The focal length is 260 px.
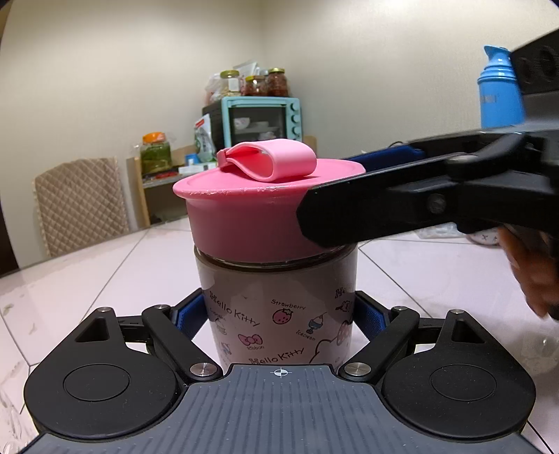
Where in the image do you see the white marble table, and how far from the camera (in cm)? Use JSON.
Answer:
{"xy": [105, 276], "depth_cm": 31.1}

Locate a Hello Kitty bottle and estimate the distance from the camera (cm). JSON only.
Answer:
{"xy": [276, 311], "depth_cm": 9.3}

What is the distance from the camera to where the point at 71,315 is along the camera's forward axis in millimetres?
221

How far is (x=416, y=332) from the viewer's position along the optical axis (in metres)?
0.082

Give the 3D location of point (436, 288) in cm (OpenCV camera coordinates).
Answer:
(17.0, 6.0, 24.3)

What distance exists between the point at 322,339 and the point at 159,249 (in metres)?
0.364

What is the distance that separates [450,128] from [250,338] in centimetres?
96.0

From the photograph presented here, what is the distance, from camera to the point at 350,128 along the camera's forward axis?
3.480 feet

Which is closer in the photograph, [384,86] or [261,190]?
[261,190]

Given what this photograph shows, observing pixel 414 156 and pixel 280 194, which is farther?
pixel 414 156

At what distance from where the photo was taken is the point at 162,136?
1020mm

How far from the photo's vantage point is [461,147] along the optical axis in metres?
0.113

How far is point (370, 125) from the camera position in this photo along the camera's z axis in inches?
38.57

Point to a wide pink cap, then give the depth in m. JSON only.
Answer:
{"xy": [252, 213], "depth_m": 0.083}

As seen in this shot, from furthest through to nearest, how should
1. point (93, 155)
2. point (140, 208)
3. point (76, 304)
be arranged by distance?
point (93, 155)
point (140, 208)
point (76, 304)

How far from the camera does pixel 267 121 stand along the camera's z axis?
119.0cm

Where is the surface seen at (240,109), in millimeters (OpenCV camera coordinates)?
(-176, -551, 1066)

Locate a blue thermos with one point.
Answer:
(498, 94)

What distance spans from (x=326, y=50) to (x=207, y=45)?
2.092 ft

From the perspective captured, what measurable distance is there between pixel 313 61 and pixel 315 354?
134.0 cm

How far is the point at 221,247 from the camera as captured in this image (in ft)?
0.300

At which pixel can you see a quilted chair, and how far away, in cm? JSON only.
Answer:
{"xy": [80, 203], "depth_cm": 84.8}

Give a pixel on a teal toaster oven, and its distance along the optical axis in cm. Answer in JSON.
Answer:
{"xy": [262, 119], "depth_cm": 116.9}
